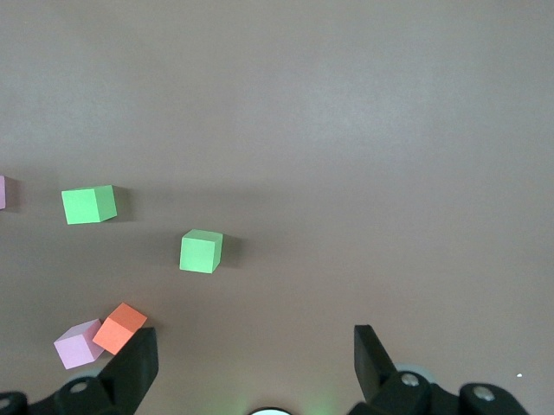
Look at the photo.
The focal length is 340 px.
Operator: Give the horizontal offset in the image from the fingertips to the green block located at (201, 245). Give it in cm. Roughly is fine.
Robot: left by 12
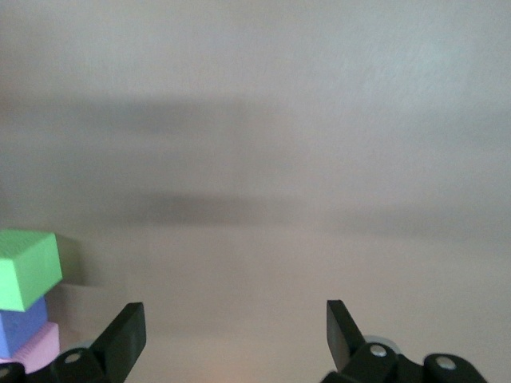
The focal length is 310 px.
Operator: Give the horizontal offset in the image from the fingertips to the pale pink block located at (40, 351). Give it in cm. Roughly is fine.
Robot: left by 26
